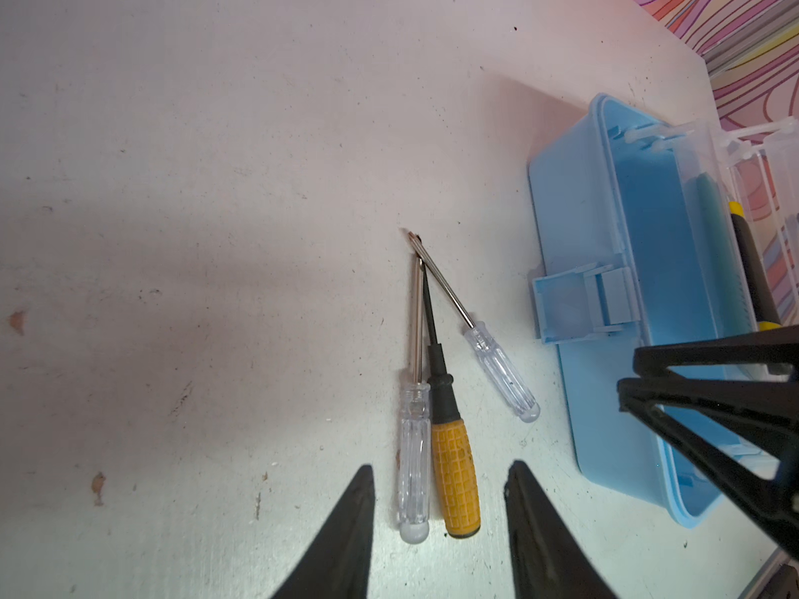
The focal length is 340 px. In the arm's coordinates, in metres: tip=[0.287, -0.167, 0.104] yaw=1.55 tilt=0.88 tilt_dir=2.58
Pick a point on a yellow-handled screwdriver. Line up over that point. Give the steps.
Yellow-handled screwdriver: at (457, 477)
Going straight down, the gripper lands at: (338, 443)
Error right in the picture ≈ 0.059 m
Error up in the picture ≈ -0.019 m
Picture right, in the arm's axes = (cos(yaw), sin(yaw)) = (cos(1.55), sin(1.55)) = (0.021, 1.000)
Picture up, in the arm's axes = (-sin(yaw), cos(yaw)) = (-1.000, 0.021)
Move = error right · picture right + error up · picture up = 0.059 · (0.021, 1.000) + (-0.019) · (-1.000, 0.021) = (0.020, 0.059) m
New position = tip + move = (0.287, -0.167) + (0.020, 0.059) = (0.307, -0.108) m
Length of the move = √(0.020² + 0.059²) = 0.062 m
Lined up to begin with (within 0.02 m)? 0.062 ≥ 0.02, so no
